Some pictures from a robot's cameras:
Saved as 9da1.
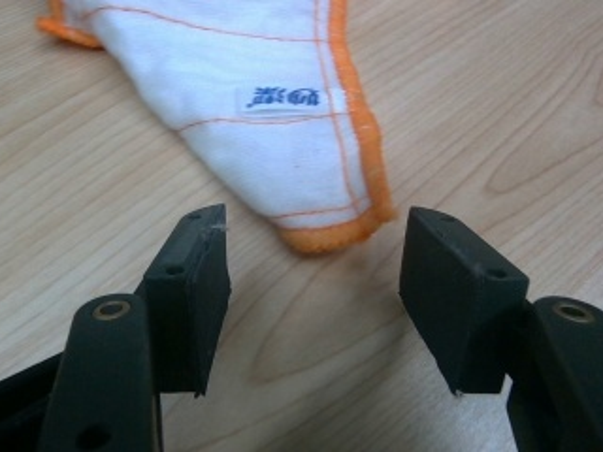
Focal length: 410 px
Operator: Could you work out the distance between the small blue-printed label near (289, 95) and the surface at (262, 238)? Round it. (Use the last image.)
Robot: ~2 inches
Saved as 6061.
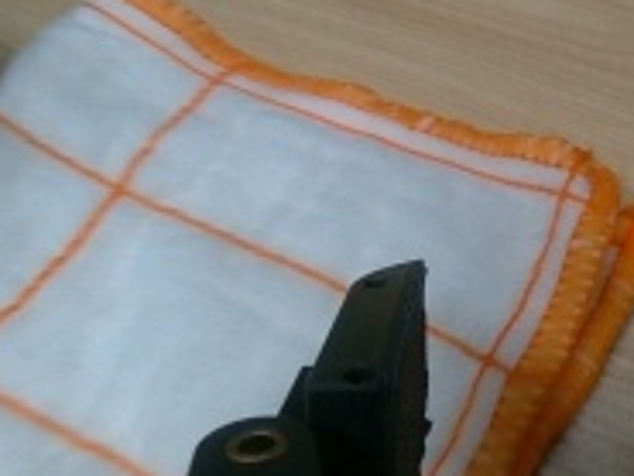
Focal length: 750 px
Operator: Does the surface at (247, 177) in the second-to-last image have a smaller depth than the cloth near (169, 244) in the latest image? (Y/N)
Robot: Y
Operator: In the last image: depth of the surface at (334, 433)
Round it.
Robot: ~3 inches
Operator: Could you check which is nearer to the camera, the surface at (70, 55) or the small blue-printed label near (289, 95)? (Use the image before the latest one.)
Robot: the small blue-printed label near (289, 95)
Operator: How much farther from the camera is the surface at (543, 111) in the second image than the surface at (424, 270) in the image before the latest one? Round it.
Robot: 3 inches
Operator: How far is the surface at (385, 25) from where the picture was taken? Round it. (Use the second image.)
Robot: ~7 inches
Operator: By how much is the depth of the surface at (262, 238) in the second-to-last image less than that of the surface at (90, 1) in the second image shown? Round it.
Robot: 3 inches
